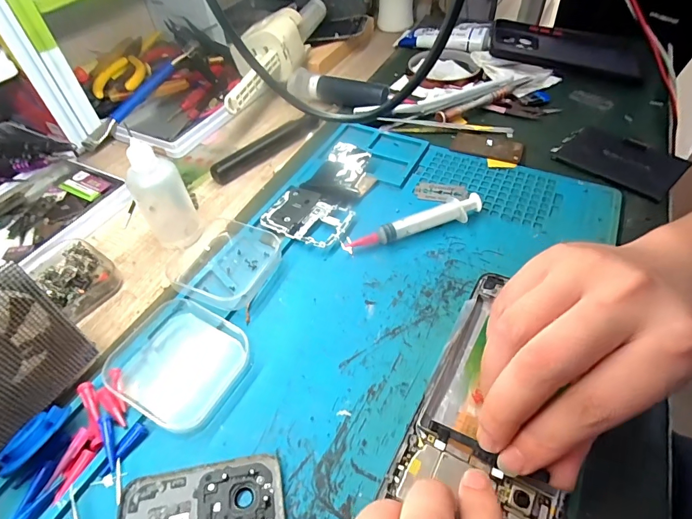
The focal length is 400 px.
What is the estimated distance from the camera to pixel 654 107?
38.7 centimetres

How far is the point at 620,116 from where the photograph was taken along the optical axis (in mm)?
389

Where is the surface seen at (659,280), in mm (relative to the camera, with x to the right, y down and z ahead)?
(127, 9, 164)

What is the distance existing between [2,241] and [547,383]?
15.22 inches

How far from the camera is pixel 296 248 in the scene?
0.293 meters

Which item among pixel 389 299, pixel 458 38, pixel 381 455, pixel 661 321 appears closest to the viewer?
pixel 661 321

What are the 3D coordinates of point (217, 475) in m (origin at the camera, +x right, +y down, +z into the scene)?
(-0.061, 0.102, 0.192)

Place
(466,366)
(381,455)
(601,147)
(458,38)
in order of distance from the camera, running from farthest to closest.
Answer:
(458,38)
(601,147)
(466,366)
(381,455)

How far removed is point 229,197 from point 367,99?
0.175 m

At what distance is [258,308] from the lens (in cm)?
26.3

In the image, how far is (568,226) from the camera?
295 millimetres

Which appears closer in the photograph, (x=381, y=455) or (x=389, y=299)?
(x=381, y=455)

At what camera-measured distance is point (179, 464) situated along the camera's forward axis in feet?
0.658

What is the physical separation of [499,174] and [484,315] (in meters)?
0.145

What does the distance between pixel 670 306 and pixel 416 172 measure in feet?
0.729

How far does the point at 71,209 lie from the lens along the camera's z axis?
33.5 centimetres

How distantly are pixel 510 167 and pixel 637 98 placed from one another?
18.1cm

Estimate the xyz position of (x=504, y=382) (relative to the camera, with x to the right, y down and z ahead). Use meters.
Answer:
(0.067, 0.052, 0.171)

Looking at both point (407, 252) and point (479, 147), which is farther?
point (479, 147)

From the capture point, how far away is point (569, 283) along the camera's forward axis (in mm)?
176

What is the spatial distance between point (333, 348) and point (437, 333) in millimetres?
63

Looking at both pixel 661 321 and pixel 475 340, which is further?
pixel 475 340

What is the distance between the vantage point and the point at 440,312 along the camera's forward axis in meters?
0.254
